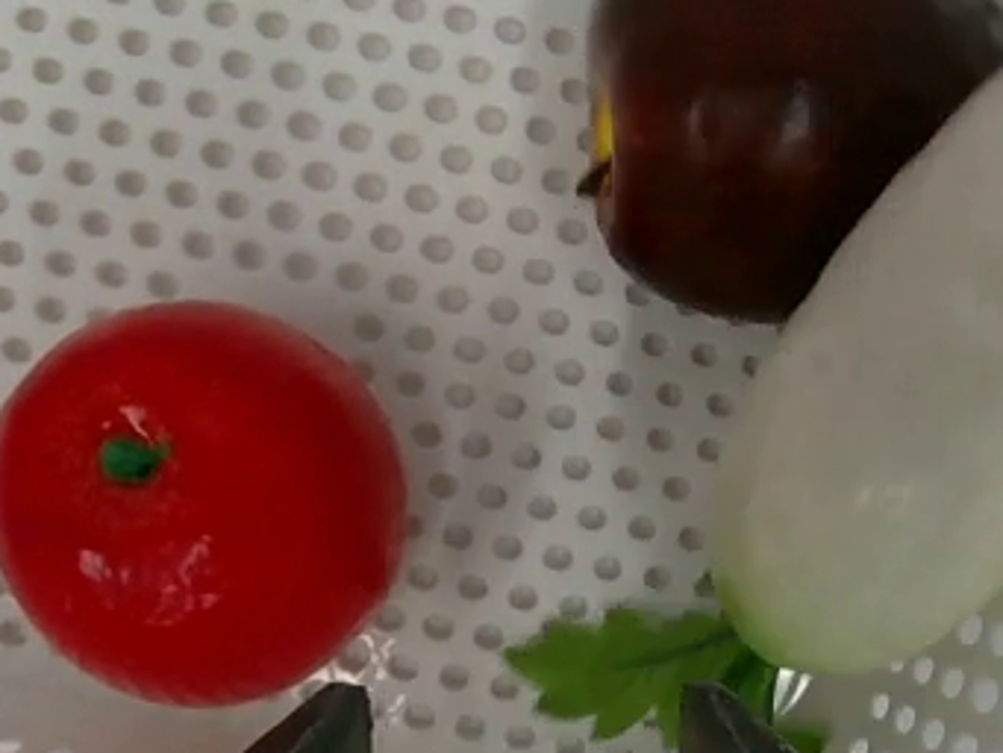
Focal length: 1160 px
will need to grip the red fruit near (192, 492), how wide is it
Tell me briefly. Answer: Around 2.9 inches, I'd say.
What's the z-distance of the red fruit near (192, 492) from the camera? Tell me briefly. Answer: 7.7 inches from the camera.
